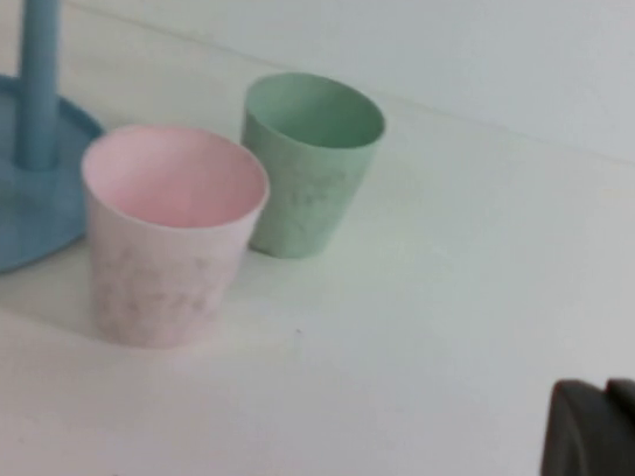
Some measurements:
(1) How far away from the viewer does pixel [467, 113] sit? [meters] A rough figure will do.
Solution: 0.63
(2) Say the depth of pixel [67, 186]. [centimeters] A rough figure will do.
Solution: 41
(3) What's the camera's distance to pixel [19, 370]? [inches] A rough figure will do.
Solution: 12
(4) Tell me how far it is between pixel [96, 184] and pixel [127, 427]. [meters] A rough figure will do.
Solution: 0.10
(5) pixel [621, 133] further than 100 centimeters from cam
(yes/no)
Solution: No.
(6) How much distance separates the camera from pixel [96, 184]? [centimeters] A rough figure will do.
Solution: 30
